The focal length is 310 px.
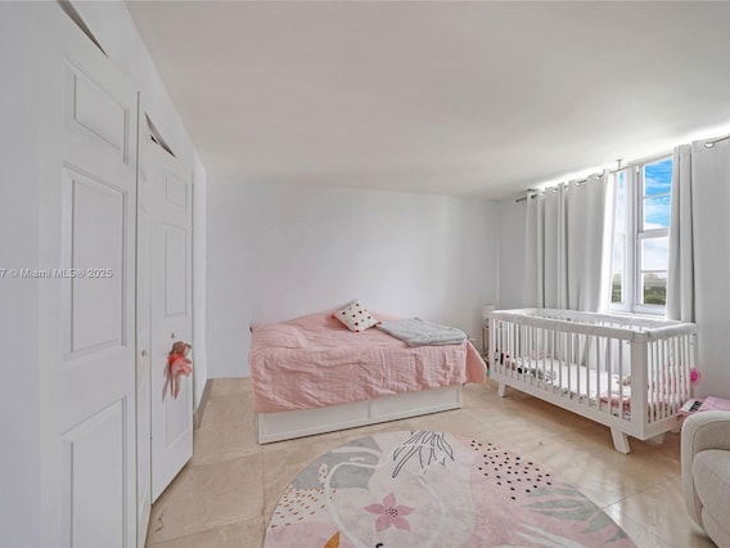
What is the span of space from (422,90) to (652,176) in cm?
277

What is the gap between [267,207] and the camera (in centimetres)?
369

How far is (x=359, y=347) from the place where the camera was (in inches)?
102

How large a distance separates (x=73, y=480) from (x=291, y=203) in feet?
10.6

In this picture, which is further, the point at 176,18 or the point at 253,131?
the point at 253,131

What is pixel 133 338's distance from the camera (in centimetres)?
119

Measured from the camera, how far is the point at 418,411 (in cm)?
278

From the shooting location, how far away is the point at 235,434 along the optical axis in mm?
2405

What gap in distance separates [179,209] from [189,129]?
88 cm

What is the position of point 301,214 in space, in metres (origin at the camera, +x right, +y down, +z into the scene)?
(-0.80, -0.75, 3.82)

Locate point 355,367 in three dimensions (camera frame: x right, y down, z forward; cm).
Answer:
(-8, 77, 253)

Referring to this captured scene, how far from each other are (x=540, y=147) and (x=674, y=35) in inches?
49.7

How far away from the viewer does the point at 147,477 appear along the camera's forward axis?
1542 millimetres

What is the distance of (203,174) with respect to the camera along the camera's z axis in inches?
130

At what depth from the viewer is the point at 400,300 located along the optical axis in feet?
14.1

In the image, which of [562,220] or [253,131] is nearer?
[253,131]

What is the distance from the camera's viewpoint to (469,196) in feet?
14.7

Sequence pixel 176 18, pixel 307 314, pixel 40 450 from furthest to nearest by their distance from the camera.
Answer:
pixel 307 314 > pixel 176 18 > pixel 40 450

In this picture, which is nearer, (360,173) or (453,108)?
(453,108)

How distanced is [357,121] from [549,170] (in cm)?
228

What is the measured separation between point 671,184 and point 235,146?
3.75 m

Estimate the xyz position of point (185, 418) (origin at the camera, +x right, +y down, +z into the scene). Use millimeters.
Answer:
(-1177, 945, 1982)

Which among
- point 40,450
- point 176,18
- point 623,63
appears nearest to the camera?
point 40,450
